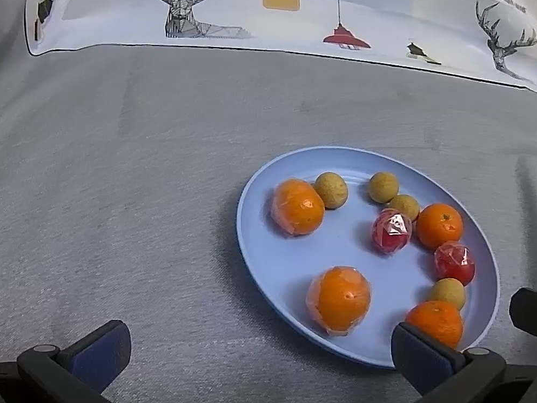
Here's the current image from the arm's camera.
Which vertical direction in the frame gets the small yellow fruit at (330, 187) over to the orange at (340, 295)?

Down.

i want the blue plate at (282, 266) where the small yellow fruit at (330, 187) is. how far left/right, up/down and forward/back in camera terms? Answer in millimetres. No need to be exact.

Right by 38 millimetres, up by 56 millimetres, forward by 35 millimetres.

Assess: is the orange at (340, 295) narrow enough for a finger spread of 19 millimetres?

No.

